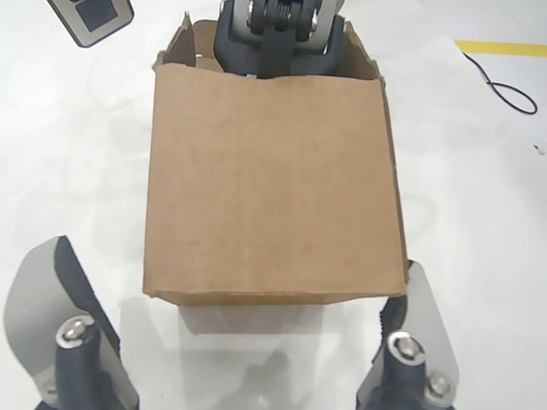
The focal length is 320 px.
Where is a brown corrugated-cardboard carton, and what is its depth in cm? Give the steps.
Pixel: (275, 200)
Endpoints: (150, 159), (394, 165)
Span in pixels = √((394 - 150)² + (165 - 159)²) = 244 px
Physical span ≈ 7.9 cm
Distance = focal length × physical span / span in pixels = 320 × 7.9 / 244 = 10.4 cm
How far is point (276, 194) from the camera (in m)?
0.10
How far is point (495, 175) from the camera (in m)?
0.23
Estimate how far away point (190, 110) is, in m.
0.10
